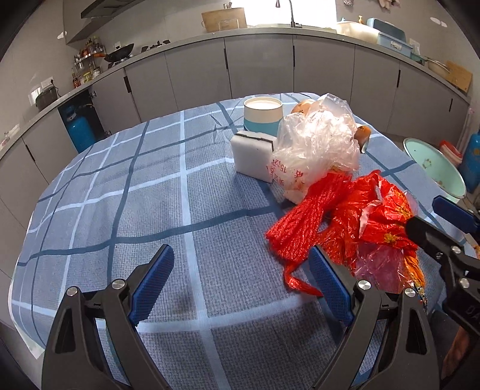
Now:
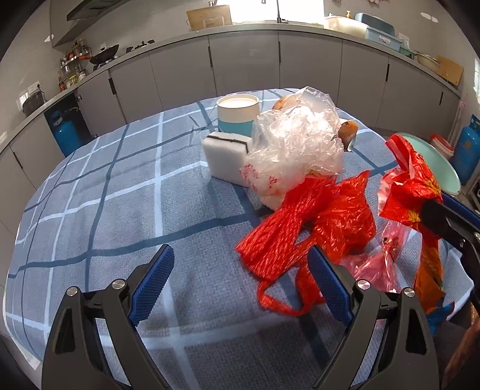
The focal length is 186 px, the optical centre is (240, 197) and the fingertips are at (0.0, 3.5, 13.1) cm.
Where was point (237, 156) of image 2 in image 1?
[264, 153]
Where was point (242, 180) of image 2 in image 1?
[268, 175]
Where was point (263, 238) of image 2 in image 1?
[291, 224]
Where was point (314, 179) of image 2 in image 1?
[335, 174]
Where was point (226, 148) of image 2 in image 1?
[254, 146]
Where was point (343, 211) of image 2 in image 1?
[358, 203]
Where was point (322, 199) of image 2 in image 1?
[340, 192]
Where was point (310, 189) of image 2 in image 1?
[331, 184]
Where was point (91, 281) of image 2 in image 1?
[115, 267]
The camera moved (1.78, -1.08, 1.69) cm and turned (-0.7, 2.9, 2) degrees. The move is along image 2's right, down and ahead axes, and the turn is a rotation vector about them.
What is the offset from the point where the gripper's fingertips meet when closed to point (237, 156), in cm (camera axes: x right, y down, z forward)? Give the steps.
Match in image 1: (264, 153)
Lens distortion: small
Corrected for the turn = (264, 153) rotated by (0.7, -2.9, -2) degrees = (253, 150)
Parallax in x = 253 - 237 = 16 px
Pixels from centre = 253 - 240 = 13 px
Depth = (focal length * move right - pixels from centre * move ahead) / parallax = (186 * 1.78 - 13 * 1.69) / 16 = (331.08 - 21.97) / 16 = 309.11 / 16 = 19.3 cm
Right of the camera = (x - centre x) * depth / focal length = (237 - 240) * 19.3 / 186 = -0.3 cm
Down from the camera = (y - centre y) * depth / focal length = (156 - 197) * 19.3 / 186 = -4.3 cm
From the fingertips = (right, down, depth) - fingertips = (-0.3, -4.3, 19.3) - (0.0, 3.5, 13.1) = (-0.3, -7.8, 6.2) cm
Would closing now pinch that exact spot? no
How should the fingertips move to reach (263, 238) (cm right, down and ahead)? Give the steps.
Match in image 1: (291, 224)
Lens distortion: too large to triangulate
Estimated depth ~ 13.1 cm
Right of the camera = (x - centre x) * depth / focal length = (263 - 240) * 13.1 / 186 = 1.6 cm
Down from the camera = (y - centre y) * depth / focal length = (238 - 197) * 13.1 / 186 = 2.9 cm
From the fingertips = (right, down, depth) - fingertips = (1.6, 2.9, 13.1) - (0.0, 3.5, 13.1) = (1.6, -0.6, 0.0) cm
Would closing now pinch that exact spot? yes
